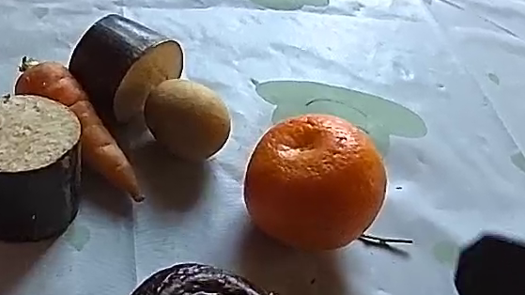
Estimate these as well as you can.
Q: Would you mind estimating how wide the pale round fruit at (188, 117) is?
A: roughly 28 millimetres
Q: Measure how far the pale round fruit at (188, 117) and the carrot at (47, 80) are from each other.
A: roughly 46 millimetres
